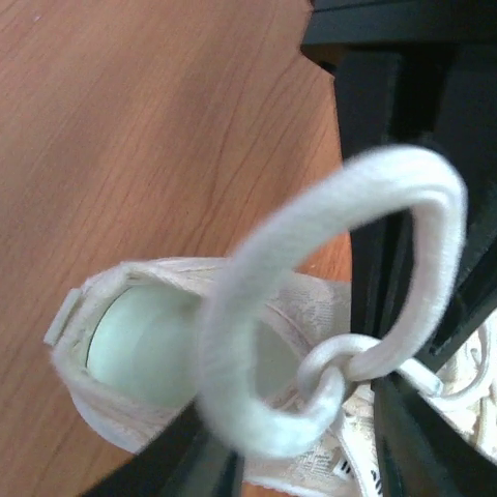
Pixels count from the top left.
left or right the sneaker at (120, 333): Left.
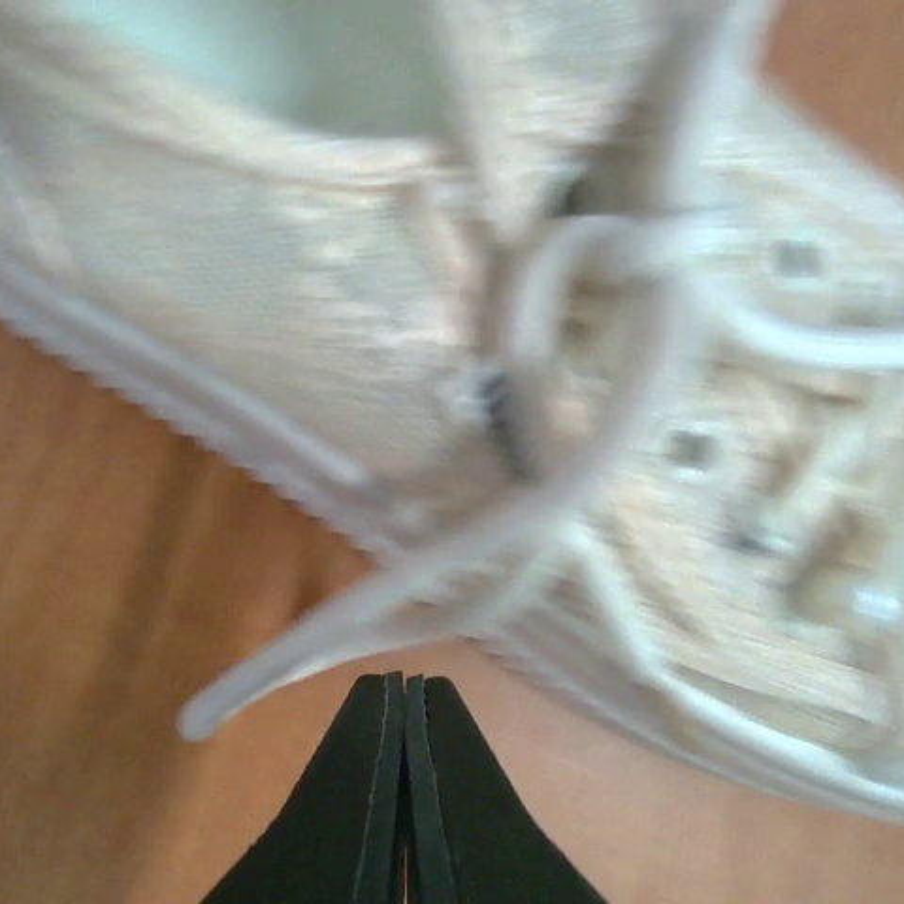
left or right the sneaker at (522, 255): Right.
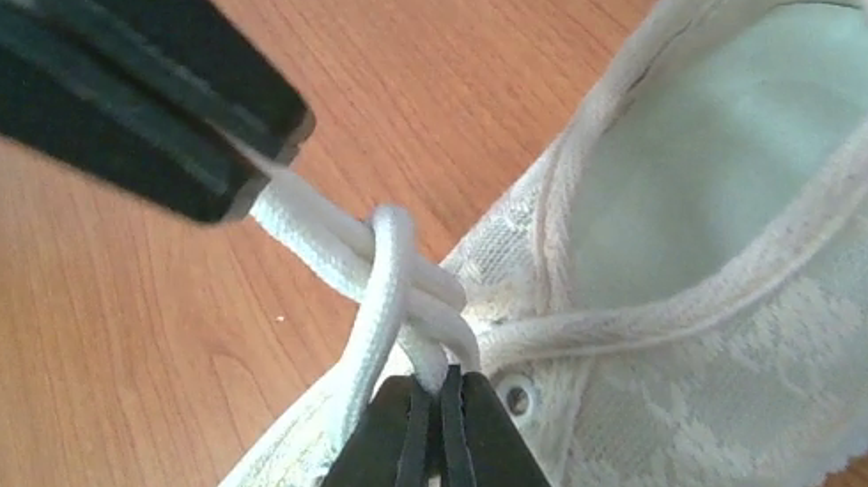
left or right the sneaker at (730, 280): Right.
